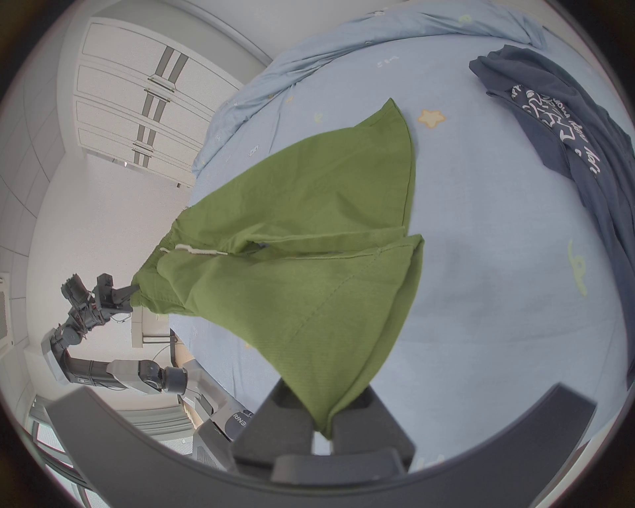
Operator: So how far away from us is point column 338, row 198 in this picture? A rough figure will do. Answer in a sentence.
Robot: Measured from the camera, point column 338, row 198 is 20 centimeters away.
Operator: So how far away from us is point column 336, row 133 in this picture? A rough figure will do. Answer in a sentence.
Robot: Measured from the camera, point column 336, row 133 is 20 centimeters away.
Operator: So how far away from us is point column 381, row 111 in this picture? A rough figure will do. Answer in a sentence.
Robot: Measured from the camera, point column 381, row 111 is 18 centimeters away.
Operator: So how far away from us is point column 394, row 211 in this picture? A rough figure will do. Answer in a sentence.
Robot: Measured from the camera, point column 394, row 211 is 16 centimeters away.
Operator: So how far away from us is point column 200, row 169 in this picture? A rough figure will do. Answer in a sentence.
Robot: Measured from the camera, point column 200, row 169 is 88 centimeters away.
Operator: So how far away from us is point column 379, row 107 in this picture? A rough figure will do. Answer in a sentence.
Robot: Measured from the camera, point column 379, row 107 is 21 centimeters away.
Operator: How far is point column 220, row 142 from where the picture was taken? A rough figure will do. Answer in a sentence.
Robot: Measured from the camera, point column 220, row 142 is 70 centimeters away.
